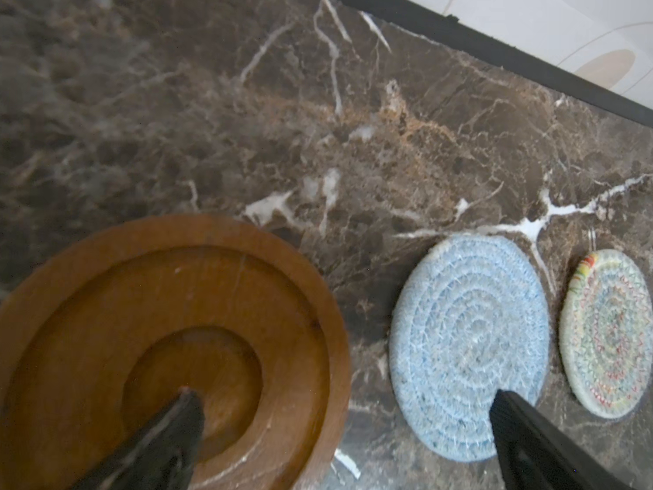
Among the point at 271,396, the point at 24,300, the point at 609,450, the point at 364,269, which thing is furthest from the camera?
the point at 609,450

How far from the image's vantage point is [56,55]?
0.099 m

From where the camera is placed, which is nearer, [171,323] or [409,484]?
[171,323]

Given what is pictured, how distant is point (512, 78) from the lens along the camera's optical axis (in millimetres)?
179

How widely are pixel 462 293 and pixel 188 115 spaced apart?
0.142 metres

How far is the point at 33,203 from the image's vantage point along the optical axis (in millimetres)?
95

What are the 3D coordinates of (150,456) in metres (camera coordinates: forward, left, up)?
(0.075, 0.042, -0.048)

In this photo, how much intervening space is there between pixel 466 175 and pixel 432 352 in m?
0.091

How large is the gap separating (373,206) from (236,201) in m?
0.060

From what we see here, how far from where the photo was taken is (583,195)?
0.198m

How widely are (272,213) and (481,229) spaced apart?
0.117 meters

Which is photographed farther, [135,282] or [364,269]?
[364,269]

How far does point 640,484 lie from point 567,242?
17.8 cm

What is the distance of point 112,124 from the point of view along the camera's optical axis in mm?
103

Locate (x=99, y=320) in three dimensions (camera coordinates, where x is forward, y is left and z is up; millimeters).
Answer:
(93, 67, -21)

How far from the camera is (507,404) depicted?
8.3 centimetres

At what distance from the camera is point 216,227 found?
10.3cm

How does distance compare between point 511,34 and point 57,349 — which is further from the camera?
point 511,34

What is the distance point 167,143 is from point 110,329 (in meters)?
0.060

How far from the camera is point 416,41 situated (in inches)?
6.00

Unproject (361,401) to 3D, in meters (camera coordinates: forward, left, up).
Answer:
(0.129, -0.016, -0.064)

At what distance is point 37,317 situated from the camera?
8.7 centimetres

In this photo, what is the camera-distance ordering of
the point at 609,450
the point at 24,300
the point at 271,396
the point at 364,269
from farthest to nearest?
the point at 609,450
the point at 364,269
the point at 271,396
the point at 24,300
